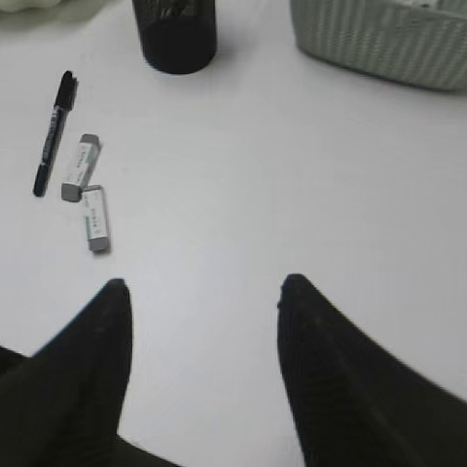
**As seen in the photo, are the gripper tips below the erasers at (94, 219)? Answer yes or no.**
Yes.

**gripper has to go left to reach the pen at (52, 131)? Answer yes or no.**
Yes.

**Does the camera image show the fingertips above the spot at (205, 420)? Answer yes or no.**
Yes.

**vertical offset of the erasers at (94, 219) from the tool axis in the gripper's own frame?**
Shift 8.1 cm down.

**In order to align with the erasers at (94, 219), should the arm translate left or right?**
My answer: left.

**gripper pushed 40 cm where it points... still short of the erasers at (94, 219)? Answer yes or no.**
No.

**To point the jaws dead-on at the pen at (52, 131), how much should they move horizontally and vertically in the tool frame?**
It's 12.7 cm left and 3.1 cm down.

